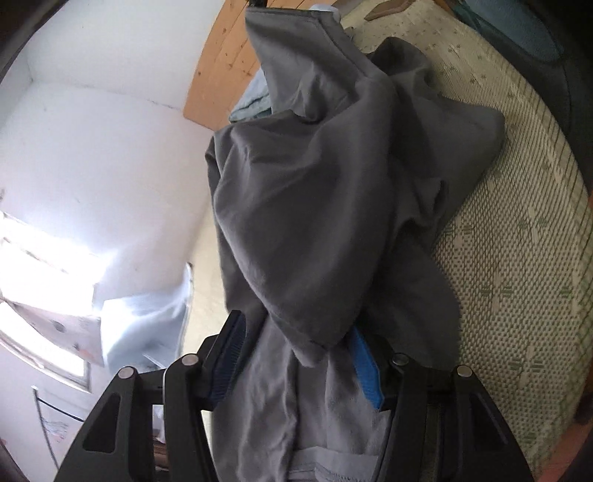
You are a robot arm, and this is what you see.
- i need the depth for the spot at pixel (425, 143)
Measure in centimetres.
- Approximately 10.2 centimetres
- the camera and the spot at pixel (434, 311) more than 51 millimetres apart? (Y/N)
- Y
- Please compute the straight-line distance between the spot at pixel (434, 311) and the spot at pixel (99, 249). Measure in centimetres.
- Approximately 152.1 centimetres
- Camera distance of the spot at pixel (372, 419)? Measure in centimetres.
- Approximately 8.3 centimetres
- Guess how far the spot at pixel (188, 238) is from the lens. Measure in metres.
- Approximately 1.287 metres
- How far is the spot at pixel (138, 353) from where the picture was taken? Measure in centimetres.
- Approximately 82.7 centimetres
